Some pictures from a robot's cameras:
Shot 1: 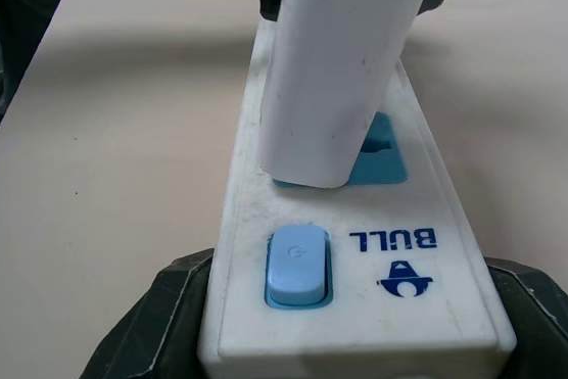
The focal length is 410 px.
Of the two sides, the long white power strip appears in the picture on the right.
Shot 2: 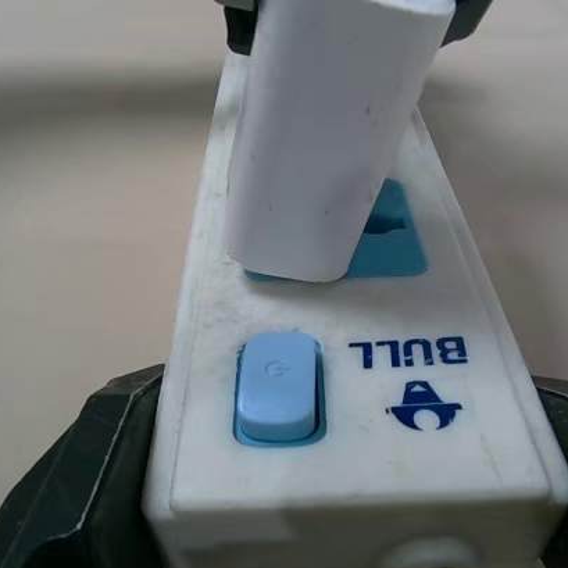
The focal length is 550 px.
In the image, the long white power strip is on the right.
